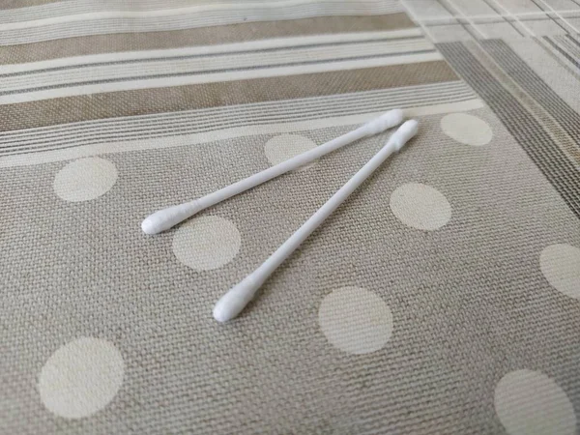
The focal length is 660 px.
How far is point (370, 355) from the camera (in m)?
0.136
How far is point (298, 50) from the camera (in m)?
0.200
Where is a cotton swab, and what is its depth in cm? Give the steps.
Location: (265, 175)
Opposite edges: (143, 229), (402, 113)
Span in the image = √((402 − 143)² + (229 − 113)²) = 284 px
Real span ≈ 6.8 cm
Depth = focal length × real span / span in the image = 660 × 6.8 / 284 = 15.8 cm
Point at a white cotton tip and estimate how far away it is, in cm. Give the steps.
Location: (168, 217)
Opposite edges: (141, 228), (198, 205)
Span in the image = √((198 − 141)² + (228 − 205)²) = 61 px
Real span ≈ 1.4 cm
Depth = focal length × real span / span in the image = 660 × 1.4 / 61 = 15.1 cm
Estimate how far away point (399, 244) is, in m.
0.153
